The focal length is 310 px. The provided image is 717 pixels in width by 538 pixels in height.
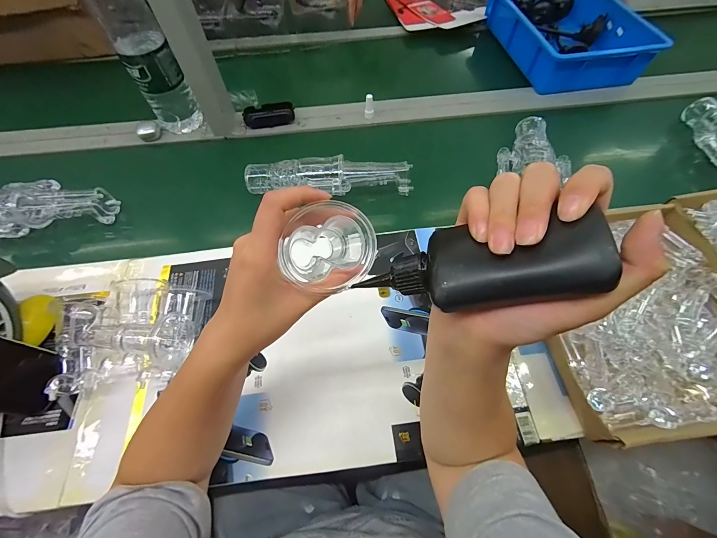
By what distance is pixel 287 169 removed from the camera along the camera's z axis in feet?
1.758

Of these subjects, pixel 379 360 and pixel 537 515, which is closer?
pixel 537 515

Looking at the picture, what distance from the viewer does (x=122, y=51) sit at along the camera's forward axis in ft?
1.819

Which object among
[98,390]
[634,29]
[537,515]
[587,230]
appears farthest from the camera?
[634,29]

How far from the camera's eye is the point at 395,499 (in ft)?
1.576

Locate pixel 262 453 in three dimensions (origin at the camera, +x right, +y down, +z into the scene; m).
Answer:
(-0.118, 0.226, 0.376)

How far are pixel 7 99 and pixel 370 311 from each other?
1.333 m

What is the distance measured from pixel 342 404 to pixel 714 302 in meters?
0.567

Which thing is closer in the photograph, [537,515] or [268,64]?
[537,515]

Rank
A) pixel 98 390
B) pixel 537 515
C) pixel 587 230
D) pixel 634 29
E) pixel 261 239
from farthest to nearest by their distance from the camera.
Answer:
pixel 634 29 → pixel 98 390 → pixel 537 515 → pixel 261 239 → pixel 587 230

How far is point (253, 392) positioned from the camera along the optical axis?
408 millimetres

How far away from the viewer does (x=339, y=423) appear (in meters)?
0.391

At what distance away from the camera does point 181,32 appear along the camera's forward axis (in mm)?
507

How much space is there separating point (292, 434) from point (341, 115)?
25.25 inches

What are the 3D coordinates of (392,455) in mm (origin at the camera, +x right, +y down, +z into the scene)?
(41, 228, 374)

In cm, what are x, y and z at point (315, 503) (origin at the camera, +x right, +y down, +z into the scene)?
(-6.8, 36.8, 47.9)

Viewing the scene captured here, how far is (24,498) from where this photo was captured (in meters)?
0.358

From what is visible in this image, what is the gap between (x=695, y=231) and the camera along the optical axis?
0.474 metres

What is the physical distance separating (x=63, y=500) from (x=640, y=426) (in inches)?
27.24

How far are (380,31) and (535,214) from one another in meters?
0.984

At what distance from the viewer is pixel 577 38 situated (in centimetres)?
80.9

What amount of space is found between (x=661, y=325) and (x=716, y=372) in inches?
2.97

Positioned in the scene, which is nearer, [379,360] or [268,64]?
[379,360]
